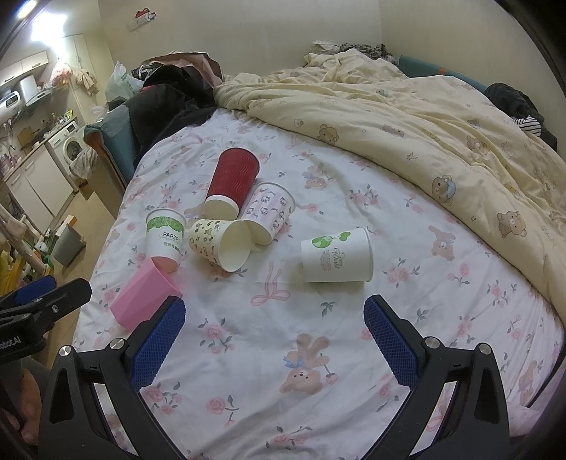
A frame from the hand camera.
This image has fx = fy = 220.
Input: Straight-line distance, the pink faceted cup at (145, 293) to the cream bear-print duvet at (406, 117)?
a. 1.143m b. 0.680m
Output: b. 0.680m
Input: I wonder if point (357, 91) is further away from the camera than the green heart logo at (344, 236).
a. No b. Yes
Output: b. Yes
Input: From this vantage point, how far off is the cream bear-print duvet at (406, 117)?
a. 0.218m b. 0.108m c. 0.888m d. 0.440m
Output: d. 0.440m
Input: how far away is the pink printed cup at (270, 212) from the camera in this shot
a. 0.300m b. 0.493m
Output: a. 0.300m
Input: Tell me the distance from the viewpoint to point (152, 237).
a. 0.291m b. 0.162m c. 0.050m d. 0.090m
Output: a. 0.291m
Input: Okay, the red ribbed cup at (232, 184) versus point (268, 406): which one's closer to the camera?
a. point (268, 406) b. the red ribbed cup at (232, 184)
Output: a. point (268, 406)
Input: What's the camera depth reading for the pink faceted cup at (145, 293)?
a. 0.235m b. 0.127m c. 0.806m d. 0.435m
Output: a. 0.235m
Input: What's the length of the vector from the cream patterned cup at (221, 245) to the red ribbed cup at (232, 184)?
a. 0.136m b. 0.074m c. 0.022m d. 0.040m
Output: a. 0.136m
